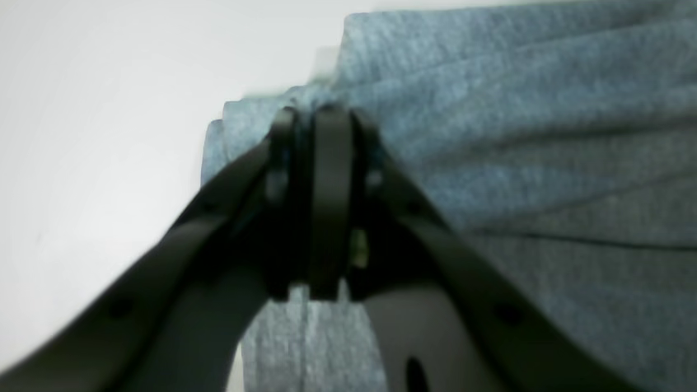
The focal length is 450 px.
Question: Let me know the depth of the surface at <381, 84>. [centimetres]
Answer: Somewhere near 16.9 cm.

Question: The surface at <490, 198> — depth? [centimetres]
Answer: It's 17.2 cm away.

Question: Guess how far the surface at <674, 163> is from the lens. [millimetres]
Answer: 188 mm, roughly.

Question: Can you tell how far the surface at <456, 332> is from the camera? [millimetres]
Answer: 66 mm from the camera.

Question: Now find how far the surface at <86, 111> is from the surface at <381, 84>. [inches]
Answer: Just about 5.1 in.

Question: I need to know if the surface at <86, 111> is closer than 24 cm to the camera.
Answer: yes

